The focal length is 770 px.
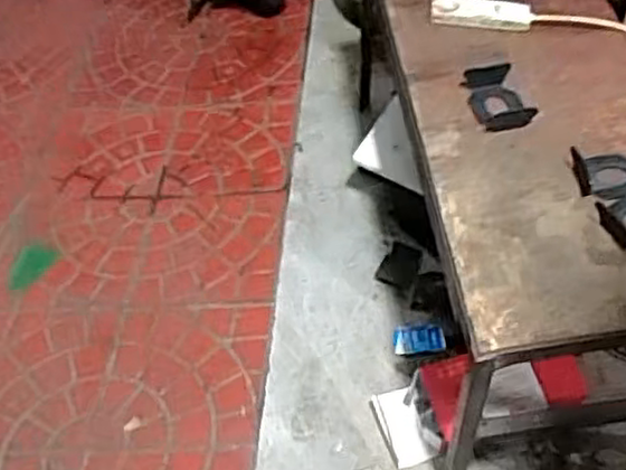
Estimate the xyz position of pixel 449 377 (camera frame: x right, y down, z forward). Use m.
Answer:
(0.193, 0.199, 1.057)

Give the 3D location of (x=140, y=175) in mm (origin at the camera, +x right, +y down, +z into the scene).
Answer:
(-318, -112, 1500)

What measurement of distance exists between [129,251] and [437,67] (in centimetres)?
64.1

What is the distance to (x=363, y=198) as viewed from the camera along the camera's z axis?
1393 millimetres

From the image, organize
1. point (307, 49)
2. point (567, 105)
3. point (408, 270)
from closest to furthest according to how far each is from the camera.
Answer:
1. point (567, 105)
2. point (408, 270)
3. point (307, 49)

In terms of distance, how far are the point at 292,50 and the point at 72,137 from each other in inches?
18.93

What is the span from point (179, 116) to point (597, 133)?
90.6 centimetres

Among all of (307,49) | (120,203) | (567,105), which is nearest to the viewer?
(567,105)

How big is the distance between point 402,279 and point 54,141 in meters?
0.78

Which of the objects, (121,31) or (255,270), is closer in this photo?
(255,270)

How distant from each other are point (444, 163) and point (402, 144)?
1.137ft

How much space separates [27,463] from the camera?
114.7 cm

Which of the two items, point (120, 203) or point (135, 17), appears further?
point (135, 17)

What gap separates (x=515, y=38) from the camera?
1.07 m

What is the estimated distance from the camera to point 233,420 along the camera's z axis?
1.13 metres

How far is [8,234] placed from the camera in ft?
4.70

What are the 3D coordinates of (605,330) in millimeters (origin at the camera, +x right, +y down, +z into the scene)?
(308, 101, 779)

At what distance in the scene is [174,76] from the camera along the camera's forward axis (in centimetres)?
169.4

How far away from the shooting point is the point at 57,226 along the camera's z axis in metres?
1.43

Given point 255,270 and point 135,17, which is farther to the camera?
point 135,17

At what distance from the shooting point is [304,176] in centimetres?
144.1

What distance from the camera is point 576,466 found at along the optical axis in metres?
1.05

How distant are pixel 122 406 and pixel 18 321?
0.26m
